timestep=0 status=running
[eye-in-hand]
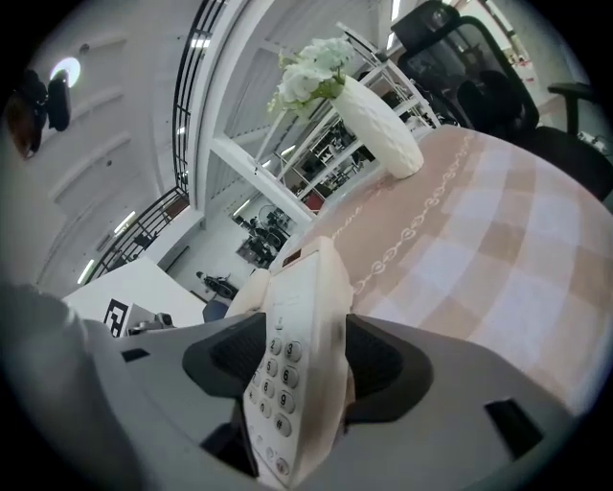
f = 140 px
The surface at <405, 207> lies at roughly seventeen centimetres from the camera.
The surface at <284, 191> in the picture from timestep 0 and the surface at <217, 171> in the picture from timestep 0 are two hundred fourteen centimetres apart.
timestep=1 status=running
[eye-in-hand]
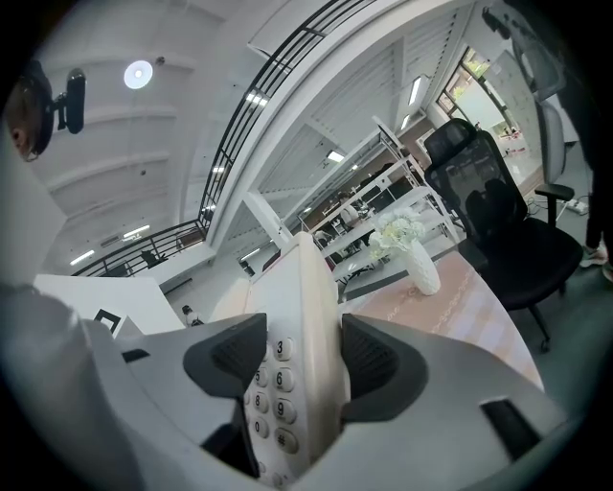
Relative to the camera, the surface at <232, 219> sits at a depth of two hundred seventy-seven centimetres.
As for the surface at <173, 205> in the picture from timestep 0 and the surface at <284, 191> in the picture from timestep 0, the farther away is the surface at <173, 205> in the picture from timestep 0.
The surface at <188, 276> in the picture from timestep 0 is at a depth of three hundred fifty-nine centimetres.
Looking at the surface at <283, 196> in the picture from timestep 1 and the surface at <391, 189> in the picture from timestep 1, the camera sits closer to the surface at <391, 189> in the picture from timestep 1.
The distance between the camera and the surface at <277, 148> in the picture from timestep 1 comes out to one hundred seventy-nine centimetres.
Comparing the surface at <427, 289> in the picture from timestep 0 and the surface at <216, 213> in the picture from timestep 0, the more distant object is the surface at <216, 213> in the picture from timestep 0.
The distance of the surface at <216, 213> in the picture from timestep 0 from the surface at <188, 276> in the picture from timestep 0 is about two hundred thirty-eight centimetres.
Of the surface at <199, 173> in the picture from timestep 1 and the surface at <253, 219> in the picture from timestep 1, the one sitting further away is the surface at <199, 173> in the picture from timestep 1.
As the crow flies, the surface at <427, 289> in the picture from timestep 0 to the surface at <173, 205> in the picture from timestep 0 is five hundred three centimetres.
